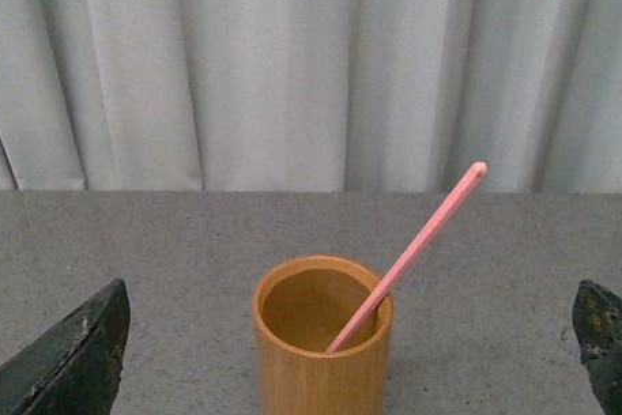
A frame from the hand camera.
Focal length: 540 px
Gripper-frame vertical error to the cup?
down: 0.184 m

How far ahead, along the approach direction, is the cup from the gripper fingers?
0.116 m

